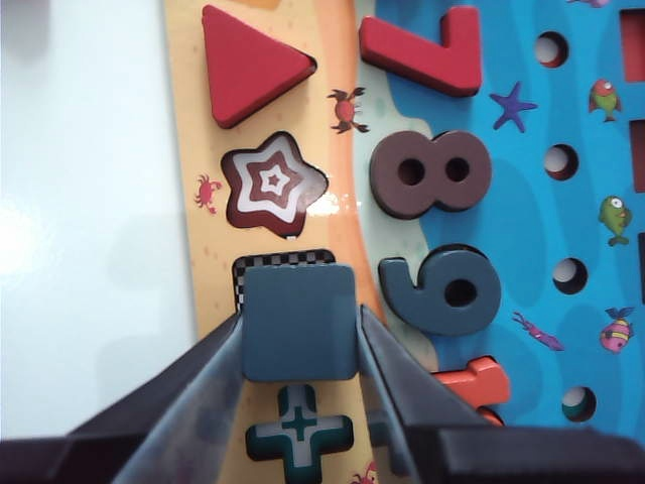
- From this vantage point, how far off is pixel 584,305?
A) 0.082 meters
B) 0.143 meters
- B
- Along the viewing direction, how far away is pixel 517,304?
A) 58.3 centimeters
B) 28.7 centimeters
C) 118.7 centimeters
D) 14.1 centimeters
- D
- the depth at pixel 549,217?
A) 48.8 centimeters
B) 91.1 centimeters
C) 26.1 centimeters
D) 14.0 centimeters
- D
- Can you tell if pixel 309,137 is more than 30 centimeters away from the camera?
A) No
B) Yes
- A
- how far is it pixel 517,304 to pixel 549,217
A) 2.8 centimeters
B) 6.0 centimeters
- A
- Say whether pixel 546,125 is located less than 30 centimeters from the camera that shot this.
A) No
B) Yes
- B
